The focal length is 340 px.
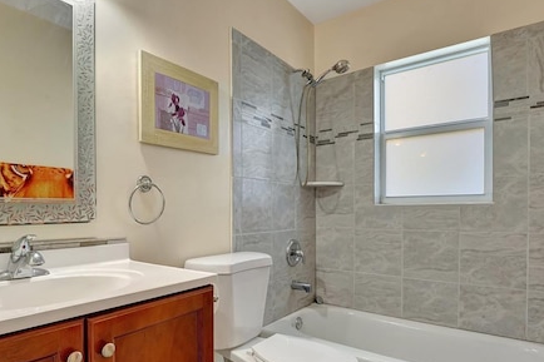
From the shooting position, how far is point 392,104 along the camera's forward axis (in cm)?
265

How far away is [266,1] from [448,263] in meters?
2.01

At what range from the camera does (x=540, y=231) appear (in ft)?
6.67

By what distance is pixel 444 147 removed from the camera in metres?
2.47

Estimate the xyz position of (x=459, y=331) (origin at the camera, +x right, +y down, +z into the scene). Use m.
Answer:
(1.11, 0.92, 2.14)

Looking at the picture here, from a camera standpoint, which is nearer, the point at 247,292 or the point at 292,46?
the point at 247,292

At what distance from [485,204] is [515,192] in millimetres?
150

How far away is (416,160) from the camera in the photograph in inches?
100

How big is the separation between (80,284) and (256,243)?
3.79ft

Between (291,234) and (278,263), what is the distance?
25cm

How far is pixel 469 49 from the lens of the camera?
2.41 m

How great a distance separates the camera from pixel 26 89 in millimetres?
1053

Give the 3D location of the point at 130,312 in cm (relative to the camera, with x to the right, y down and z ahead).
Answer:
(-33, 31, 73)

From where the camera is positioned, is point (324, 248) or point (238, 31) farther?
point (324, 248)

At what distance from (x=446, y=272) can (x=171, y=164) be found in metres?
1.82

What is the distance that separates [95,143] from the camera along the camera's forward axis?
122 centimetres

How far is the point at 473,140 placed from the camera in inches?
93.6

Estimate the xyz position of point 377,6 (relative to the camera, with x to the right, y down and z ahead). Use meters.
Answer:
(0.71, -1.20, 2.62)

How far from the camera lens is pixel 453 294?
2197mm

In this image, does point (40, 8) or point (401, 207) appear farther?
point (401, 207)

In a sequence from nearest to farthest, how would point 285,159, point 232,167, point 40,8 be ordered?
point 40,8 → point 232,167 → point 285,159

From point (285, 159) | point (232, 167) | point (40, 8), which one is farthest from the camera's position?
point (285, 159)

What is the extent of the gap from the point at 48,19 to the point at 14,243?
30.7 inches
